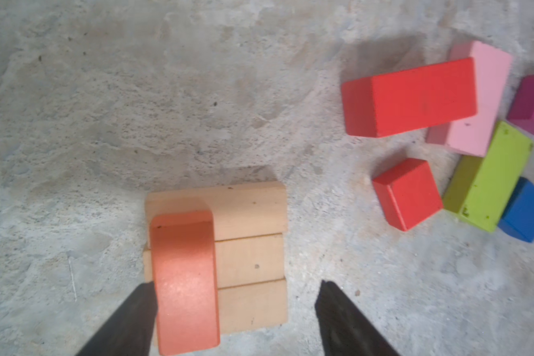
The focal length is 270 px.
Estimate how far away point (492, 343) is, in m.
0.20
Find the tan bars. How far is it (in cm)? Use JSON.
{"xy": [248, 261], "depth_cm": 14.7}
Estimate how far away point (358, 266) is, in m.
0.17
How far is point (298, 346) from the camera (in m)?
0.17
